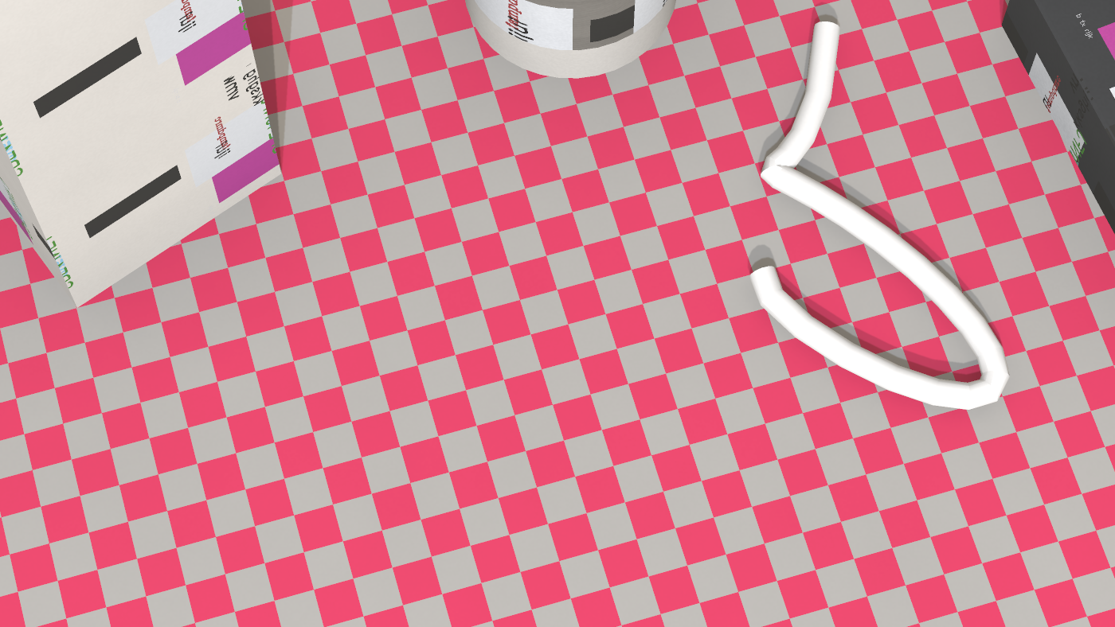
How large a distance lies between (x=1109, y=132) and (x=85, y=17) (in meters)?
0.24

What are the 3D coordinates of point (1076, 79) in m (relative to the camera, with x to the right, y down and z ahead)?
(0.124, -0.056, 0.622)

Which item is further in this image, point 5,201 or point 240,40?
point 5,201

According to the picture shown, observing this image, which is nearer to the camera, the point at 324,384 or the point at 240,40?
the point at 240,40

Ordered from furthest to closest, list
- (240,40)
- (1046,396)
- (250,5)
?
(250,5), (1046,396), (240,40)

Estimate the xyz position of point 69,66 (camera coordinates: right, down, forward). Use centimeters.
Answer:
(-10.1, -5.1, 53.7)

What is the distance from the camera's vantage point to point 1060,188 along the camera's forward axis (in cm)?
64.0

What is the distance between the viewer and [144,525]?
60.7 centimetres

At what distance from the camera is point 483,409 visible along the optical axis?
2.028 ft

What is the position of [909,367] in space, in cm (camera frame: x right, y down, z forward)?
(8.4, 1.3, 62.2)

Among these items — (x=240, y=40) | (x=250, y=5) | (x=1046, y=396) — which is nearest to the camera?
(x=240, y=40)

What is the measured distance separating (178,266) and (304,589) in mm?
88

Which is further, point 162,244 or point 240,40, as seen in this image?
point 162,244

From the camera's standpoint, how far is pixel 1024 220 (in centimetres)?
63.7

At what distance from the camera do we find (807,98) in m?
0.64

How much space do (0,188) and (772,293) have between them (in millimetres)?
185

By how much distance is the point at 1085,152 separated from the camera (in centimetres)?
63.3

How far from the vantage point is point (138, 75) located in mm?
558

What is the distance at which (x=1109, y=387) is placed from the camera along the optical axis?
62.0 cm

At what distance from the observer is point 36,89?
0.54 meters

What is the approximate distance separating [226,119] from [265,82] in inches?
2.11

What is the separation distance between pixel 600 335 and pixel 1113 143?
5.11 inches

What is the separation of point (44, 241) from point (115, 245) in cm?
2.3
